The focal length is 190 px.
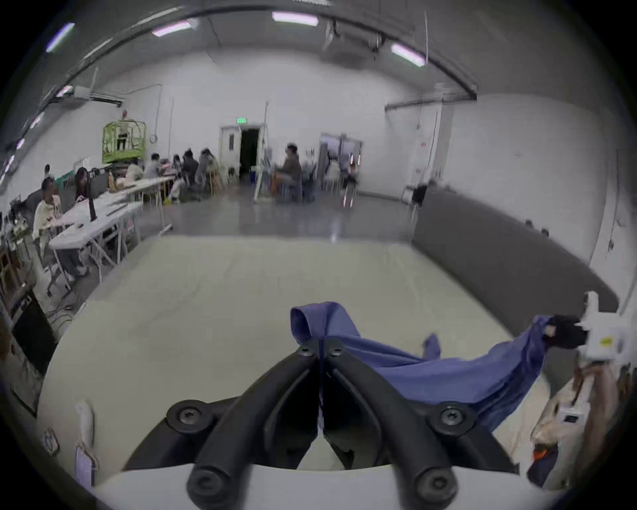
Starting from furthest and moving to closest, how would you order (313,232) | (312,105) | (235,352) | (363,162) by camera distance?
(363,162) > (312,105) > (313,232) > (235,352)

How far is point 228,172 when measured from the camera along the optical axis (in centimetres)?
552.5

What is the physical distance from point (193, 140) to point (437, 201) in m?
7.11

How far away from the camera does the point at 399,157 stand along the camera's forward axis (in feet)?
21.96

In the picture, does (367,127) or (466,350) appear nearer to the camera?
(466,350)

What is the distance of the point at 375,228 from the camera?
349.8cm

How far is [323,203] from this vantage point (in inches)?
191.26

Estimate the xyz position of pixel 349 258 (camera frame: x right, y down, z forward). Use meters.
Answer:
(0.174, 0.018, 1.065)

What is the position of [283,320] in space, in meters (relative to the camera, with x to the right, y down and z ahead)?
(-0.119, 0.219, 0.603)

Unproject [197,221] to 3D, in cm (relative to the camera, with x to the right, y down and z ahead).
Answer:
(-193.7, -54.5, 260.3)

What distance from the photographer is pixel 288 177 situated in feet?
12.05

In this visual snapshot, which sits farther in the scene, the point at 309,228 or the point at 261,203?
the point at 261,203

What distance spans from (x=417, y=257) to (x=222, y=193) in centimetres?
501.8

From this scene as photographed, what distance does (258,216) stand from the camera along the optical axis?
3.16 metres

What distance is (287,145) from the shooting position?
3537 mm

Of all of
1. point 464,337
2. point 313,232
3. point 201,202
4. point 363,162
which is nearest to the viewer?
point 464,337

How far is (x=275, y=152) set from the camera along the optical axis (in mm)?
5714

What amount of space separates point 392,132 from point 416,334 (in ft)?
26.20

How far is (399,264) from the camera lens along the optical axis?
1095 mm

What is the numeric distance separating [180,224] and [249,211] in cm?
131.1

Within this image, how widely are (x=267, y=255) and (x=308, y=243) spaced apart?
0.30 meters

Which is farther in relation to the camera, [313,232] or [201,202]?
[201,202]

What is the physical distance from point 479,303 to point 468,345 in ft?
1.26
